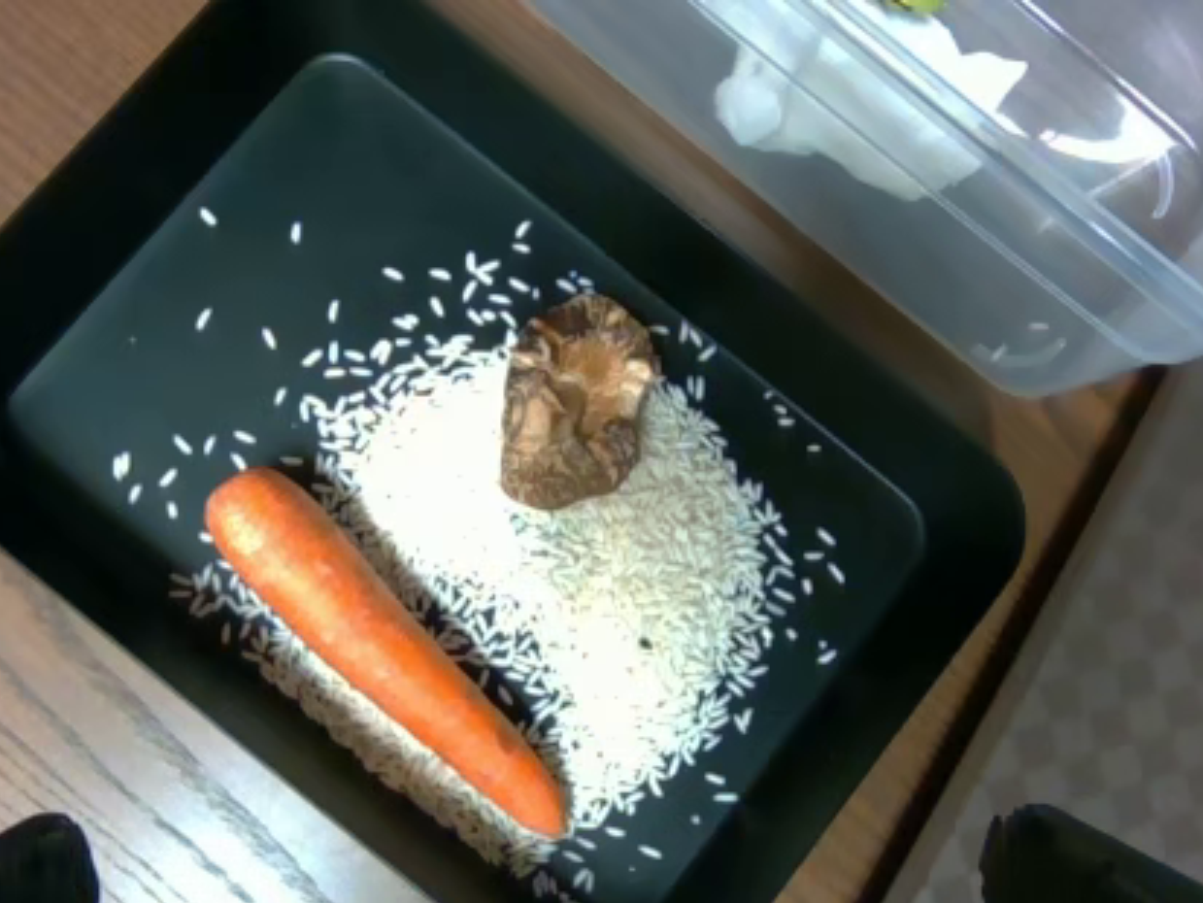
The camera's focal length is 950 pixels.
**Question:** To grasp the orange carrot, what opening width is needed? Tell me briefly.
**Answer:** Side to side, the width of the orange carrot is about 0.9 in.

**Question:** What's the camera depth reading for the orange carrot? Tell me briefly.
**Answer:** The orange carrot sits 10.0 in from the camera.

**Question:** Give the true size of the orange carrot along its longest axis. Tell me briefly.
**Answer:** The span of the orange carrot along its longest direction is 5.3 in.

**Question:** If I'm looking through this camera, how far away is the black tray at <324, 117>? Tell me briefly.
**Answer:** From where the picture was taken, the black tray at <324, 117> is about 11.7 in away.

